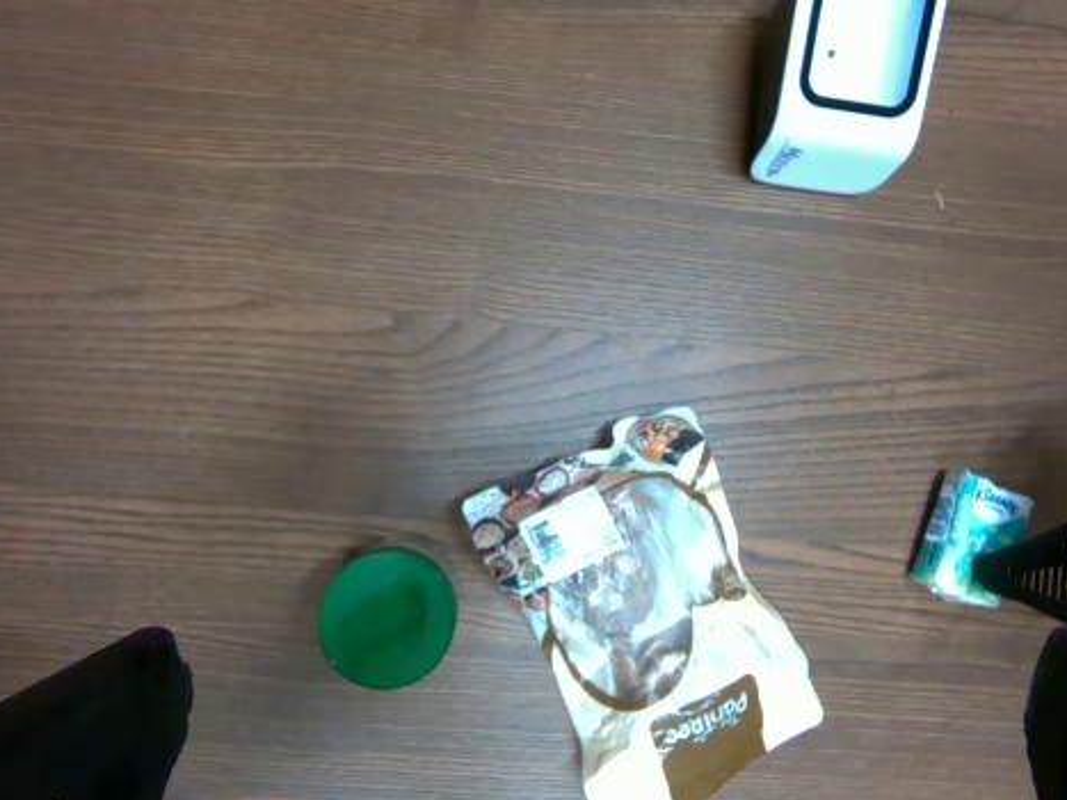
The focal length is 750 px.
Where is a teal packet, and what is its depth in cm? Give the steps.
Pixel: (981, 513)
Opposite edges: (949, 600), (993, 484)
Apparent span = √((993 − 949)² + (600 − 484)²) = 124 px
Real span ≈ 7.9 cm
Depth = focal length × real span ÷ apparent span = 750 × 7.9 ÷ 124 = 47.8 cm
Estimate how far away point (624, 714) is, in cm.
42.8
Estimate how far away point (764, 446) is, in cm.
47.4
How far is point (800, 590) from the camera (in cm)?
46.9
